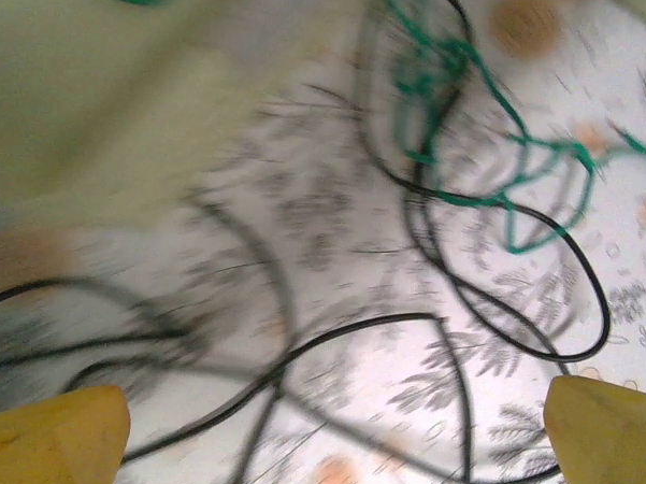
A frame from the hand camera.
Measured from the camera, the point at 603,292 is 7.4 inches away.
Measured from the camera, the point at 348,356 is 7.2 inches away.
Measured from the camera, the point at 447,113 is 7.9 inches away.
